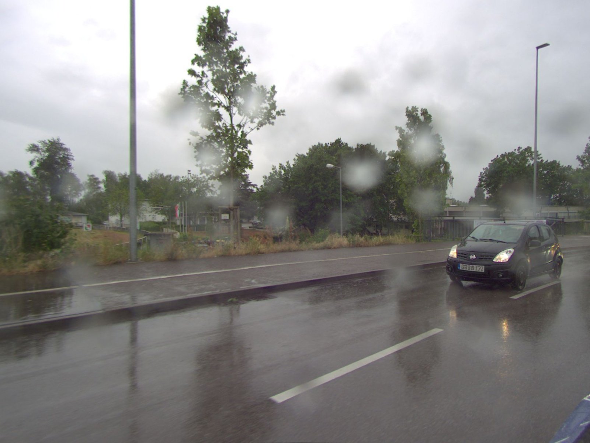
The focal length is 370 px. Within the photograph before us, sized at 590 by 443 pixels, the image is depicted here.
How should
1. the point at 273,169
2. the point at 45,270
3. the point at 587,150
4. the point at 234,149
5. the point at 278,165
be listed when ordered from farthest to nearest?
the point at 273,169 → the point at 278,165 → the point at 587,150 → the point at 234,149 → the point at 45,270

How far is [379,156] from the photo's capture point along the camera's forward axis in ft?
166

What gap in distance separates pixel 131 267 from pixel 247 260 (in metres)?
3.14

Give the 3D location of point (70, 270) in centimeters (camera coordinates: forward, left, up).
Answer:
(873, 528, -109)

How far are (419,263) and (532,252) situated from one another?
3.49 meters

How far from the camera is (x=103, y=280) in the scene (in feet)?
25.4

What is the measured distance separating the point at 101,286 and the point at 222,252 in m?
4.76

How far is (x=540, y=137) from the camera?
78.4 feet

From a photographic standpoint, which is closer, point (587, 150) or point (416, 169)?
point (416, 169)

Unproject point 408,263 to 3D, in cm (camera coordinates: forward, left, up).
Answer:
(1092, -342, -122)

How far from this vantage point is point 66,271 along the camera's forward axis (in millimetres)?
8788

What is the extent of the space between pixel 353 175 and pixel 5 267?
45.7 metres

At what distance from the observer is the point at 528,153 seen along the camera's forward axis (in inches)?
2507

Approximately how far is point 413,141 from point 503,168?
56905 millimetres

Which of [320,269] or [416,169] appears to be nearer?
[320,269]

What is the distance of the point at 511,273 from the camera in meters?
7.57

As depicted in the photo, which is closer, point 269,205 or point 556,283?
point 556,283

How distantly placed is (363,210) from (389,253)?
113 feet

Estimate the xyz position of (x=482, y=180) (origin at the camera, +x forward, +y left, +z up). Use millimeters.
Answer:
(72408, -37613, 7851)

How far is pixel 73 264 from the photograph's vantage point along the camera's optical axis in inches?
362

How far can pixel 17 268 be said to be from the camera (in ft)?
28.1

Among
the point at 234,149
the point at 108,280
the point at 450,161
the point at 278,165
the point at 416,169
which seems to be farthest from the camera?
the point at 450,161

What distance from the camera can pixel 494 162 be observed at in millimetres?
66724
